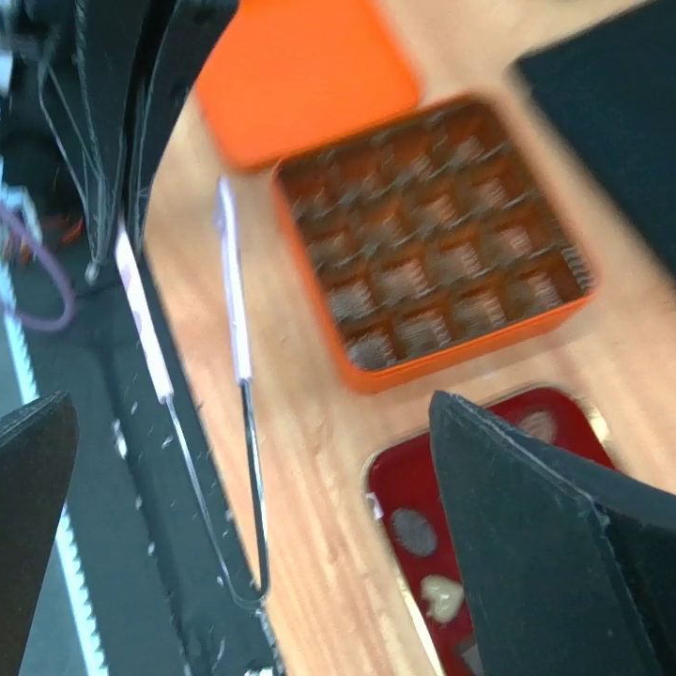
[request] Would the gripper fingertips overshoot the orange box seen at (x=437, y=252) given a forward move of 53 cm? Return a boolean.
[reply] True
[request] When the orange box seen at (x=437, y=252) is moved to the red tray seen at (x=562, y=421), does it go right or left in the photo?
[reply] right
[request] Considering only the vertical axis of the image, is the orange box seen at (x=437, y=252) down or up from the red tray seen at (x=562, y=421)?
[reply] up
